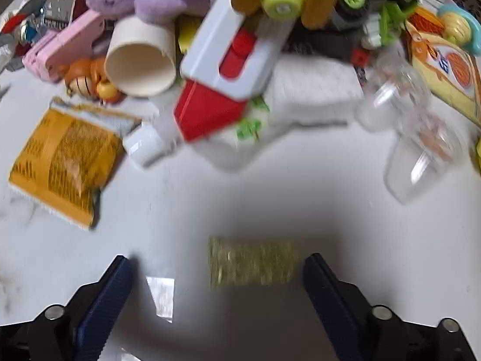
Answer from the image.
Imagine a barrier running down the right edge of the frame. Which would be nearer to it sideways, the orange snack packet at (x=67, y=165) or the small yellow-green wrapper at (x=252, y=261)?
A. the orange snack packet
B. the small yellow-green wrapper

B.

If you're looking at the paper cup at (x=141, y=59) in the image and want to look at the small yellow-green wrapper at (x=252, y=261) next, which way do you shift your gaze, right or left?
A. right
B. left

A.

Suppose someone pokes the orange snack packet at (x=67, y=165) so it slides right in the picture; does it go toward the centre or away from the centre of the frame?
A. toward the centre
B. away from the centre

A.

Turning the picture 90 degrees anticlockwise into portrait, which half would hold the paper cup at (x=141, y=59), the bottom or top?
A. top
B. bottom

B.

